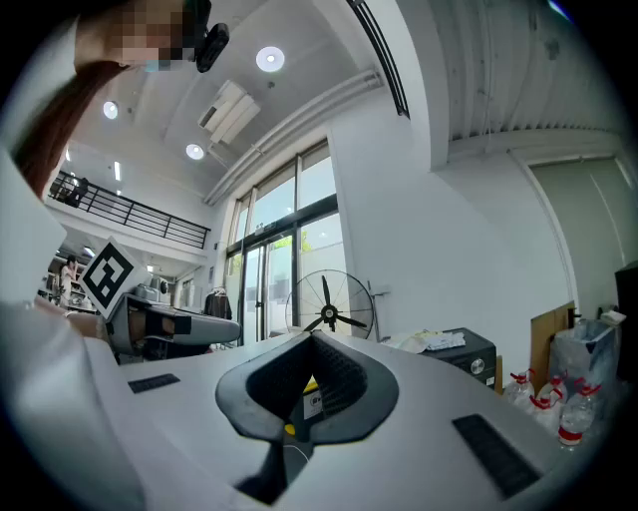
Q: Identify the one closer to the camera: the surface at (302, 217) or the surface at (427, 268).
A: The surface at (427, 268).
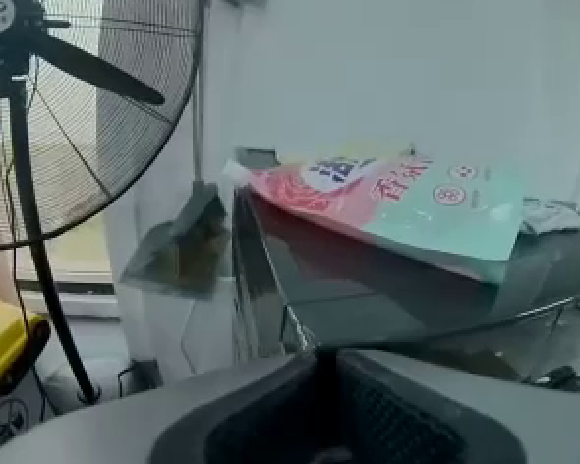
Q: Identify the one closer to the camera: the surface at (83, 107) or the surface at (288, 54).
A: The surface at (83, 107).
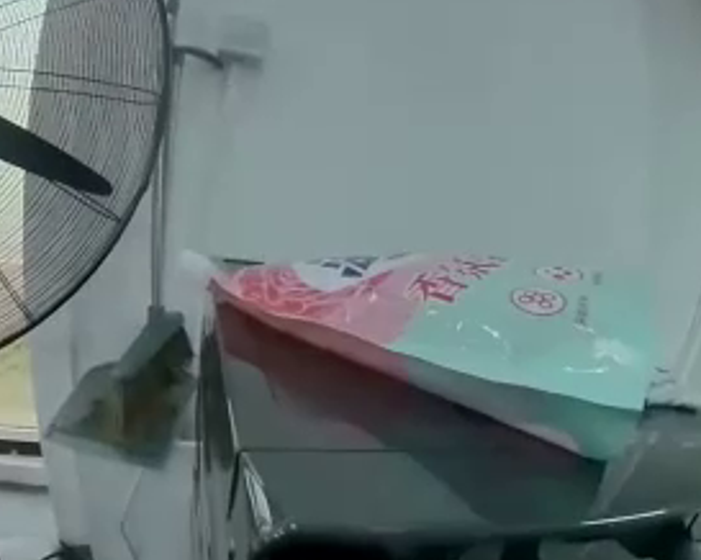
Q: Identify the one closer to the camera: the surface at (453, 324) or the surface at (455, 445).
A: The surface at (455, 445).
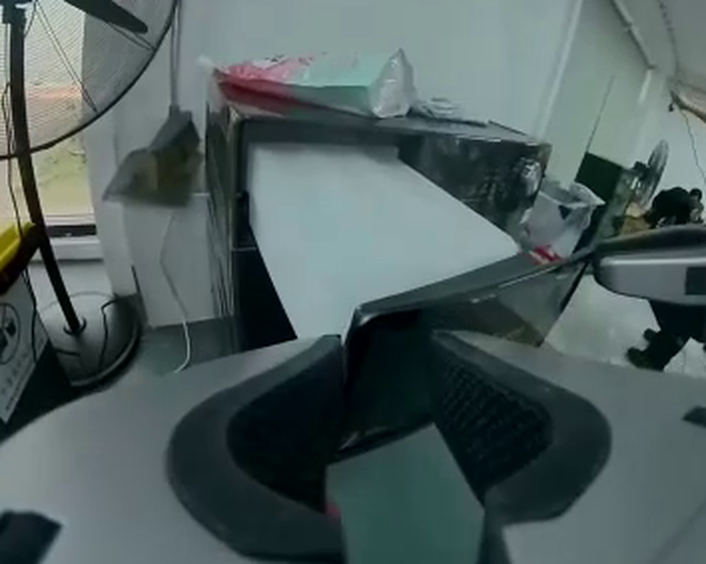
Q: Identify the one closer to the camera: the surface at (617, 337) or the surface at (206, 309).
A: The surface at (206, 309).
